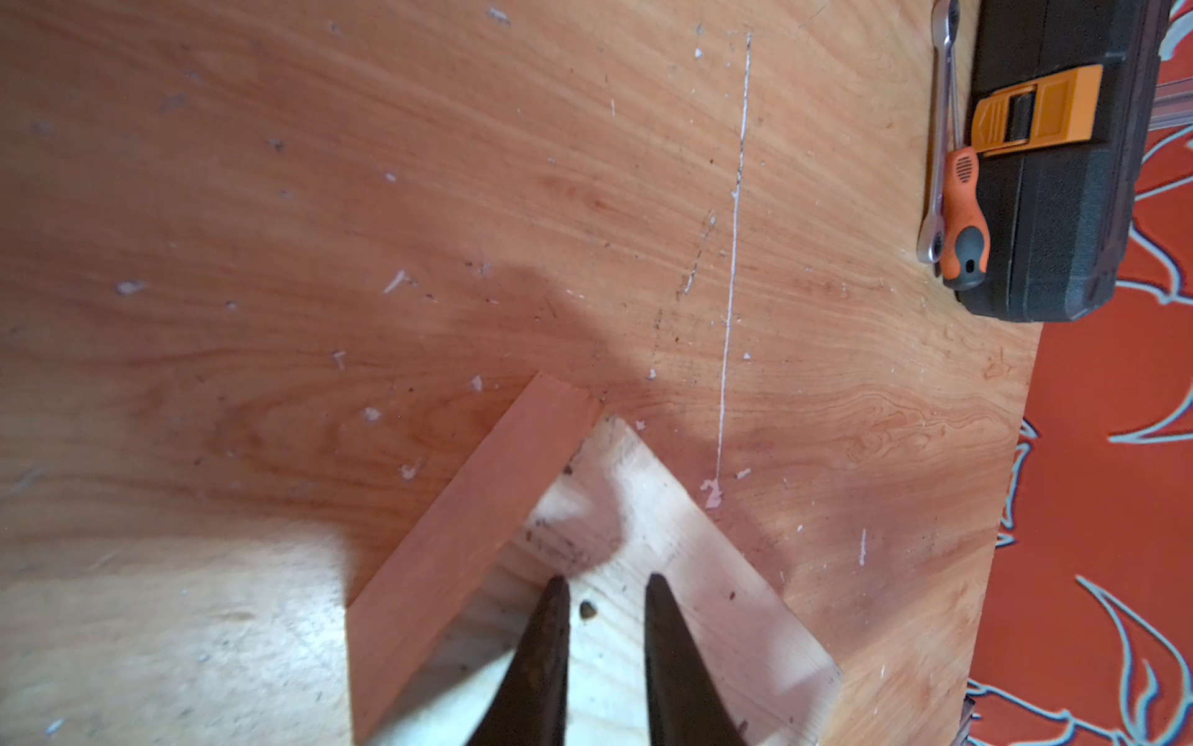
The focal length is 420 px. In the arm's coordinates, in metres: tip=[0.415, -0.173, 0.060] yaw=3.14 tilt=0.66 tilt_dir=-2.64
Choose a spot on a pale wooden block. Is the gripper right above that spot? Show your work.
Pale wooden block: at (678, 510)
Spot straight below the gripper: (592, 585)
Gap right in the picture ≈ 0.026 m
Gap up in the picture ≈ 0.011 m
Picture right, in the arm's axes = (cos(yaw), sin(yaw)) = (cos(3.14), sin(3.14)) = (-1.000, 0.002)
Picture up, in the arm's axes = (-sin(yaw), cos(yaw)) = (-0.002, -1.000)
Move = gap right × picture right + gap up × picture up = 0.026 × (-1.000, 0.002) + 0.011 × (-0.002, -1.000) = (-0.026, -0.011) m
New position = tip + move = (0.415, -0.173) + (-0.026, -0.011) = (0.389, -0.184) m
Length of the move = √((-0.026)² + (-0.011)²) = 0.028 m
Lined up (within 0.02 m)? 0.028 ≥ 0.02, so no
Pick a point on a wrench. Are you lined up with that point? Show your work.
Wrench: at (940, 130)
Spot straight below the gripper: (592, 585)
Gap right in the picture ≈ 0.278 m
Gap up in the picture ≈ 0.153 m
Picture right, in the arm's axes = (cos(yaw), sin(yaw)) = (cos(3.14), sin(3.14)) = (-1.000, 0.002)
Picture up, in the arm's axes = (-sin(yaw), cos(yaw)) = (-0.002, -1.000)
Move = gap right × picture right + gap up × picture up = 0.278 × (-1.000, 0.002) + 0.153 × (-0.002, -1.000) = (-0.278, -0.152) m
New position = tip + move = (0.415, -0.173) + (-0.278, -0.152) = (0.137, -0.325) m
Length of the move = √((-0.278)² + (-0.152)²) = 0.317 m
Lined up (within 0.02 m)? 0.317 ≥ 0.02, so no
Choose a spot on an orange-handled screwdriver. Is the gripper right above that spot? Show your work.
Orange-handled screwdriver: at (962, 214)
Spot straight below the gripper: (592, 585)
Gap right in the picture ≈ 0.296 m
Gap up in the picture ≈ 0.106 m
Picture right, in the arm's axes = (cos(yaw), sin(yaw)) = (cos(3.14), sin(3.14)) = (-1.000, 0.002)
Picture up, in the arm's axes = (-sin(yaw), cos(yaw)) = (-0.002, -1.000)
Move = gap right × picture right + gap up × picture up = 0.296 × (-1.000, 0.002) + 0.106 × (-0.002, -1.000) = (-0.296, -0.105) m
New position = tip + move = (0.415, -0.173) + (-0.296, -0.105) = (0.119, -0.278) m
Length of the move = √((-0.296)² + (-0.105)²) = 0.314 m
Lined up (within 0.02 m)? 0.314 ≥ 0.02, so no
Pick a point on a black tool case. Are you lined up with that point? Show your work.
Black tool case: at (1046, 194)
Spot straight below the gripper: (592, 585)
Gap right in the picture ≈ 0.338 m
Gap up in the picture ≈ 0.118 m
Picture right, in the arm's axes = (cos(yaw), sin(yaw)) = (cos(3.14), sin(3.14)) = (-1.000, 0.002)
Picture up, in the arm's axes = (-sin(yaw), cos(yaw)) = (-0.002, -1.000)
Move = gap right × picture right + gap up × picture up = 0.338 × (-1.000, 0.002) + 0.118 × (-0.002, -1.000) = (-0.338, -0.117) m
New position = tip + move = (0.415, -0.173) + (-0.338, -0.117) = (0.077, -0.290) m
Length of the move = √((-0.338)² + (-0.117)²) = 0.358 m
Lined up (within 0.02 m)? 0.358 ≥ 0.02, so no
